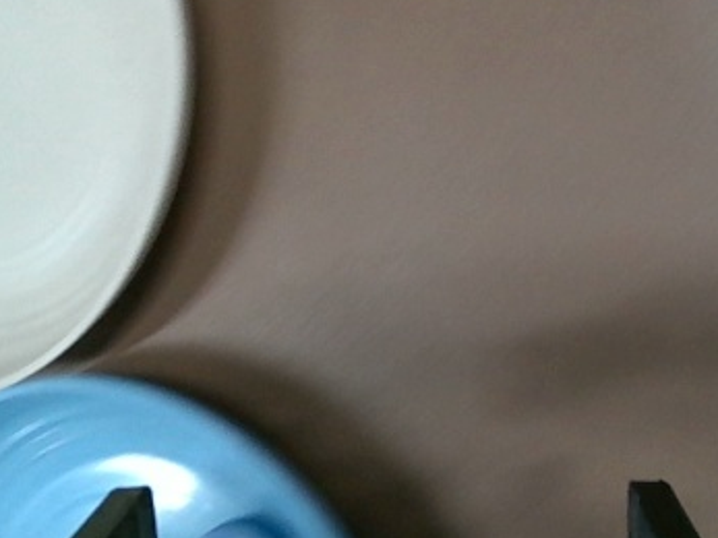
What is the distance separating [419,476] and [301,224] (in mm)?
78

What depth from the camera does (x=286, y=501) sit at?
23.0cm

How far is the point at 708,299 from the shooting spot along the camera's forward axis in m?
0.190

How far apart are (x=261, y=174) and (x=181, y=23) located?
0.048 metres

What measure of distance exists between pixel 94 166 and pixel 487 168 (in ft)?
0.416

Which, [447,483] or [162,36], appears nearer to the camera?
[447,483]

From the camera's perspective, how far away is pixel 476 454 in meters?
0.219

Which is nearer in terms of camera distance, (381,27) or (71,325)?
(381,27)

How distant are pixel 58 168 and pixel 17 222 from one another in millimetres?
24

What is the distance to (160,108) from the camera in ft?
0.805

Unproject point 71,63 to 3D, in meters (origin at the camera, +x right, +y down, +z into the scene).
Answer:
(-0.091, -0.066, 0.260)

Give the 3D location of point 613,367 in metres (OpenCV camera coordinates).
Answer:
(0.065, 0.025, 0.202)

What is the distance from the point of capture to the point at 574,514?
0.209 meters

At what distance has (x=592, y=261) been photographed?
7.92 inches

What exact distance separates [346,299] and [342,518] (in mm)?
63

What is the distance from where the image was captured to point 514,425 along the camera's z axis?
214 millimetres

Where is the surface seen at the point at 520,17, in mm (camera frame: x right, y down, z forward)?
(42, -66, 203)

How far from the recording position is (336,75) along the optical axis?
22.6 centimetres

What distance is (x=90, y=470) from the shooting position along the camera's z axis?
0.267 m

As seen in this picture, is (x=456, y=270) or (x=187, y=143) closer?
(x=456, y=270)

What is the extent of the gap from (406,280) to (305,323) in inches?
1.35
